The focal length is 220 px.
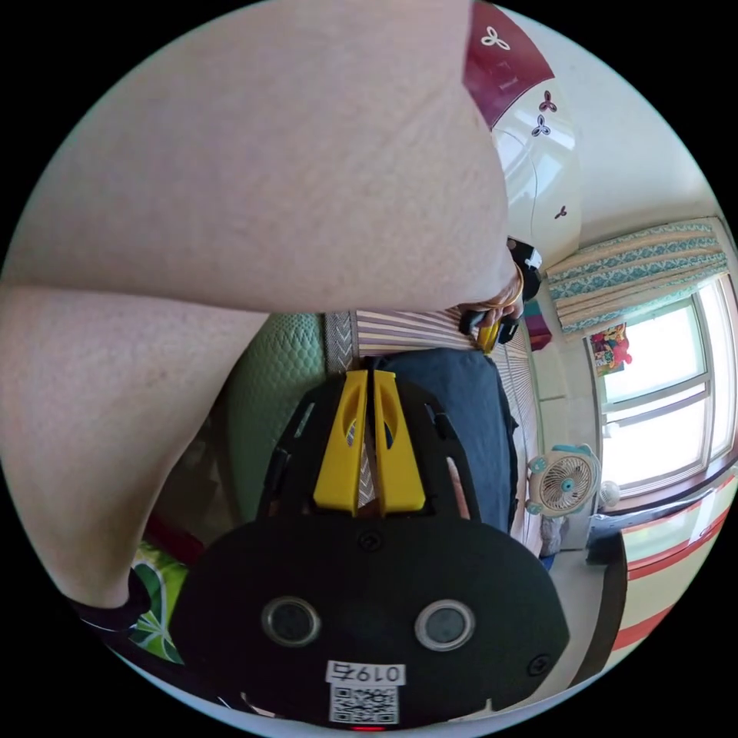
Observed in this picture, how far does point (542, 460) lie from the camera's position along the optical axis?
1.013m

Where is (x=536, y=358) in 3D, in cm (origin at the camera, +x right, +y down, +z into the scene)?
(205.2, -19.0, 223.3)

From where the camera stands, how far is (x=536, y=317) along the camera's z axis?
2.193m

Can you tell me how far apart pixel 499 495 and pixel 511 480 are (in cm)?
15.6

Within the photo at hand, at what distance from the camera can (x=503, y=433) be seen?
24.93 inches

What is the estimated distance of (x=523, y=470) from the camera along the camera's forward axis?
928mm

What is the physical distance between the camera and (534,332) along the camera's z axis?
2.216 m

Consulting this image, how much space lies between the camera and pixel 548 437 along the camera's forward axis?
2058 mm

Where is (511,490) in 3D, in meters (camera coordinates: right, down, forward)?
(0.542, 0.450, 0.667)

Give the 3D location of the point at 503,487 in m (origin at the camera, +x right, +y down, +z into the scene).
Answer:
(0.445, 0.383, 0.597)

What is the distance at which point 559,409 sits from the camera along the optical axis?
2001mm

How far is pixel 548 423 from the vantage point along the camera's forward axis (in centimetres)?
207.8

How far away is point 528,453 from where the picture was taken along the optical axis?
109.2 centimetres
